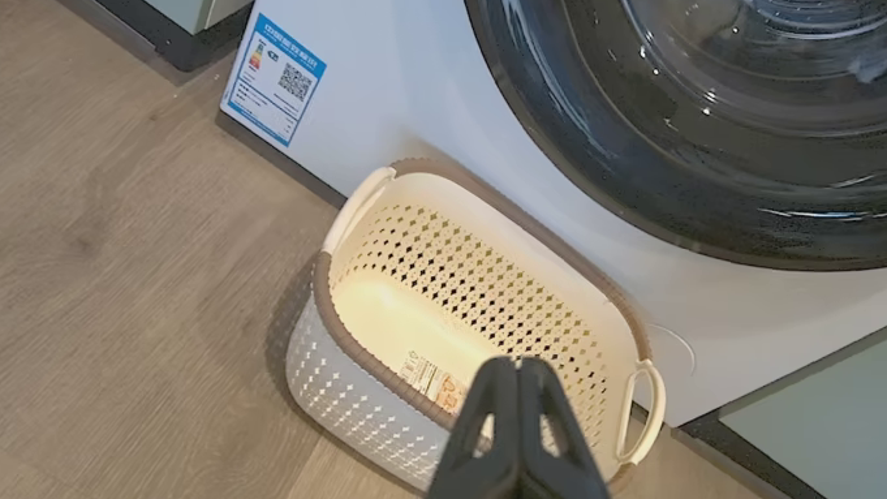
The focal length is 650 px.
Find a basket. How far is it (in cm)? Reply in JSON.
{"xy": [455, 289], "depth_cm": 63.7}
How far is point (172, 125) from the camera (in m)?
0.605
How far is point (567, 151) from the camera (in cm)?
48.1
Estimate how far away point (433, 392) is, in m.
0.601
